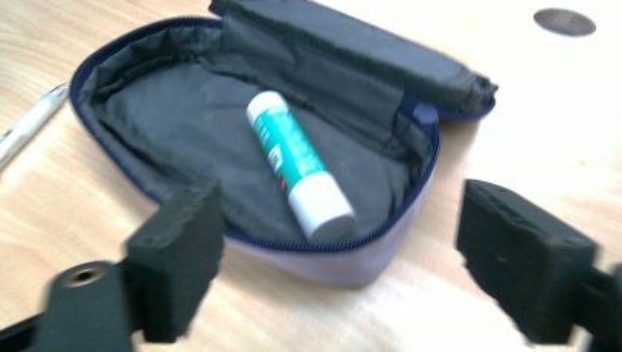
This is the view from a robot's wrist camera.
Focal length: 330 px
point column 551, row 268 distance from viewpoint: 63 mm
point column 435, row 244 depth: 174 mm
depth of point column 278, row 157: 176 mm
